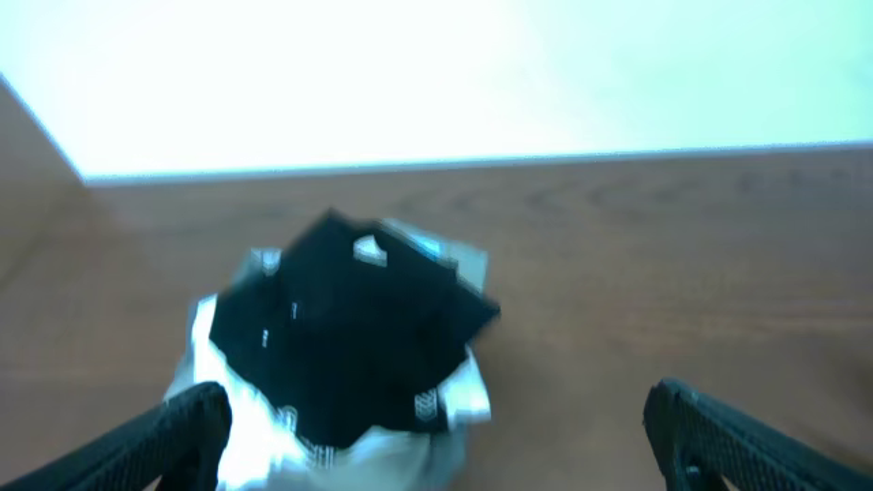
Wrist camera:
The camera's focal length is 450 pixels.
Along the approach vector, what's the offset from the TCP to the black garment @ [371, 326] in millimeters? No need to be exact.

221

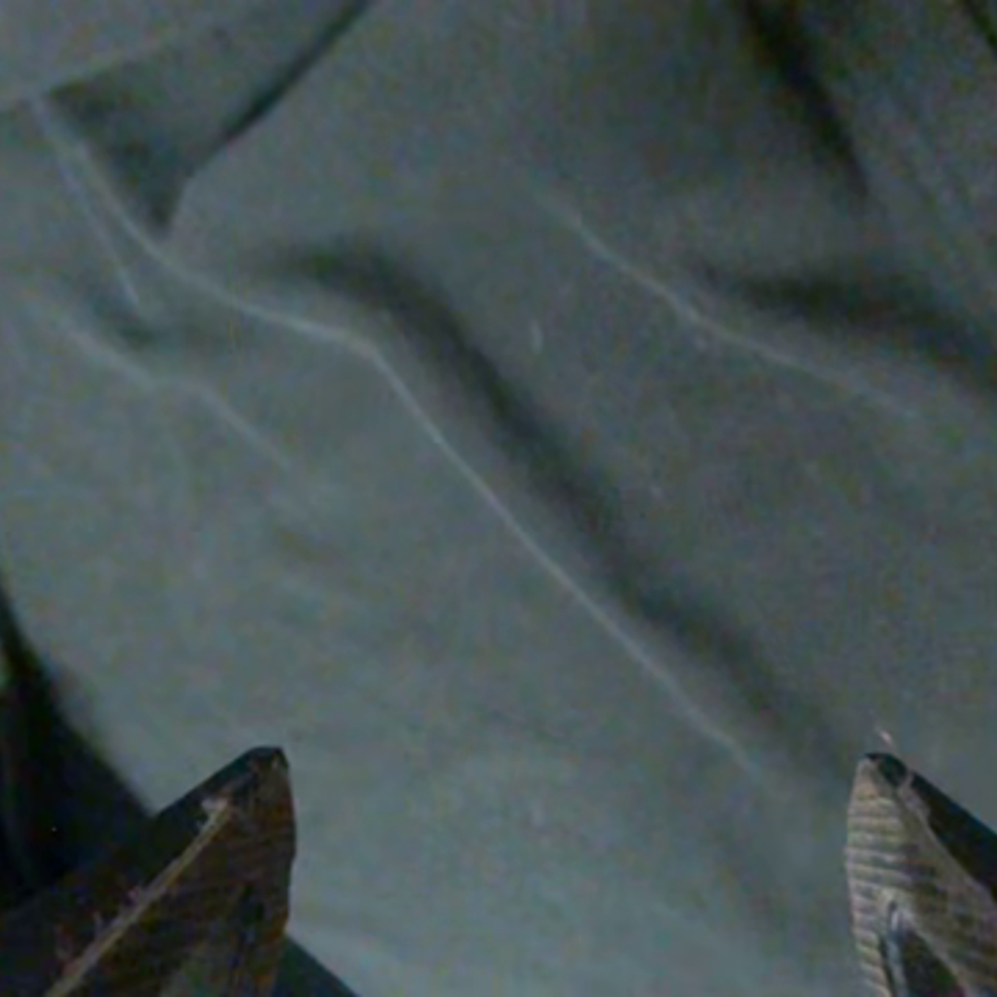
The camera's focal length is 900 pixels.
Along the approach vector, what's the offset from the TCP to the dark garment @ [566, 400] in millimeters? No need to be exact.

109

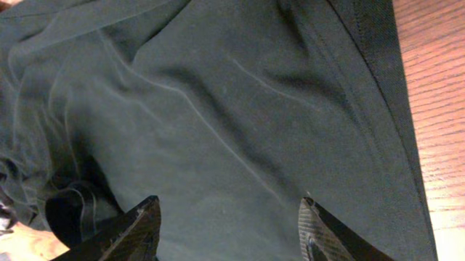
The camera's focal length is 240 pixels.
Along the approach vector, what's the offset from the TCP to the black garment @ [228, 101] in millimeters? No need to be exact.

118

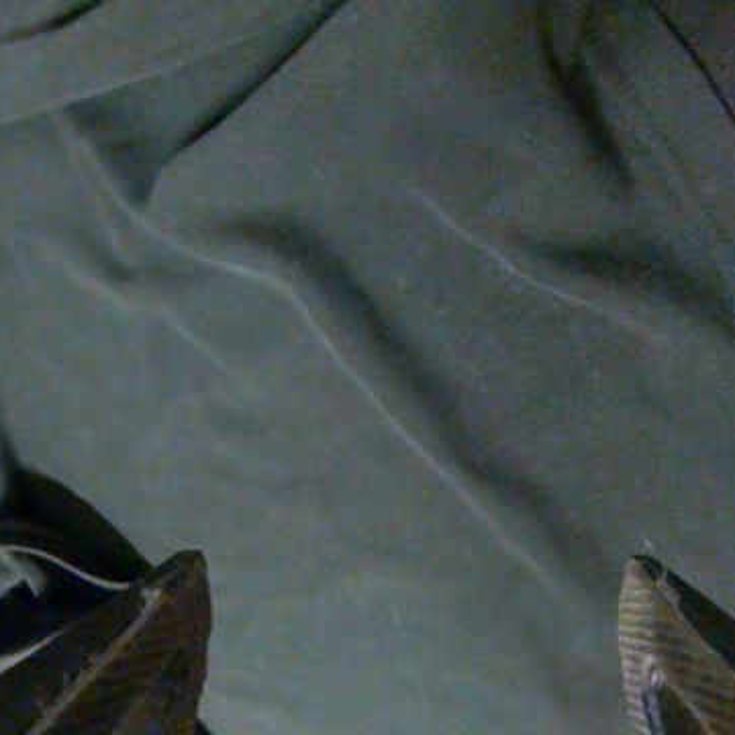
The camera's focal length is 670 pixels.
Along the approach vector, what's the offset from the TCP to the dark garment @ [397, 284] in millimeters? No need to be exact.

121

